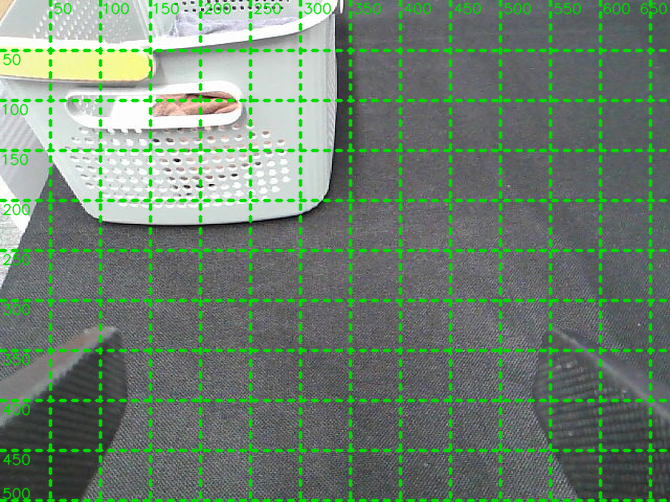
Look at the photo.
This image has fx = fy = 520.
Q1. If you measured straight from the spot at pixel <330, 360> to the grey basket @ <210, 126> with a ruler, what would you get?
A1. 188 millimetres

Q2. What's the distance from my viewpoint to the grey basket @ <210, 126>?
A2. 363 millimetres

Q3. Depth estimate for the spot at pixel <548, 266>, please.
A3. 418 millimetres

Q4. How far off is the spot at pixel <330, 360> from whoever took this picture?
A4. 375 millimetres

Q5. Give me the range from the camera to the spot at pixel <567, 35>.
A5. 625 millimetres

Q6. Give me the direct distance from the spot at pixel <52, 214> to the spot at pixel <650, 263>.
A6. 520 millimetres

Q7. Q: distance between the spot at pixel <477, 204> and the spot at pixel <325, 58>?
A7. 196 millimetres

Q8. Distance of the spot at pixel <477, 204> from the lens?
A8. 463 millimetres

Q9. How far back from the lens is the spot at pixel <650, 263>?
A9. 414 millimetres

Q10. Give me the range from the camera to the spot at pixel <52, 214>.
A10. 486 millimetres

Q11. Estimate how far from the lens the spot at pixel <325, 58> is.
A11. 358 millimetres

